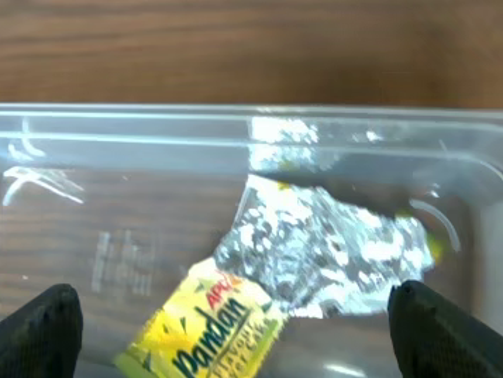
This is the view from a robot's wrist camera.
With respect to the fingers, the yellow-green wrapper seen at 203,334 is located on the left.
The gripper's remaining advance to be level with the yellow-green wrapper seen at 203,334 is 8 cm.
